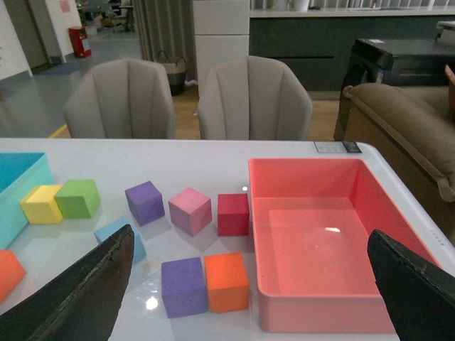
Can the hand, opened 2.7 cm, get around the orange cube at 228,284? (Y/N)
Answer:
N
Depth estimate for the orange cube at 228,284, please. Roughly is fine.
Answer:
Looks like 40 cm.
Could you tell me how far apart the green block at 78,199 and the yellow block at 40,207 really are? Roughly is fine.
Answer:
Roughly 8 cm.
